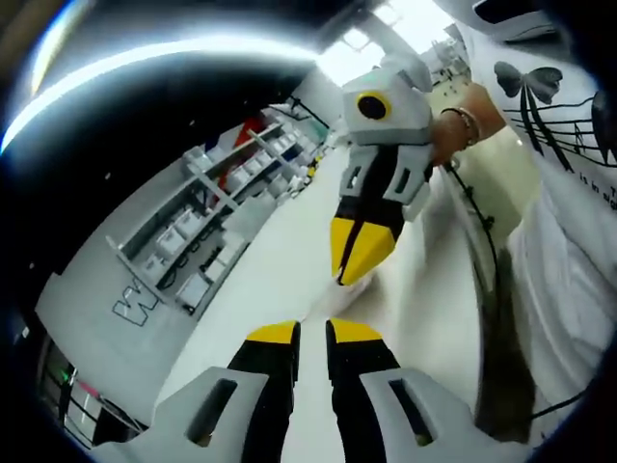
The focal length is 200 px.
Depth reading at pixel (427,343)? Roughly 4.3 inches.
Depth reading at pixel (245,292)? Roughly 23.0 inches.
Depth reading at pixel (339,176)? Roughly 27.1 inches.
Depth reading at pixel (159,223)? Roughly 85.6 inches.
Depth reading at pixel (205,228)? Roughly 106.4 inches.
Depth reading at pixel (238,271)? Roughly 38.8 inches.
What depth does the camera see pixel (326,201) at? Roughly 23.4 inches.
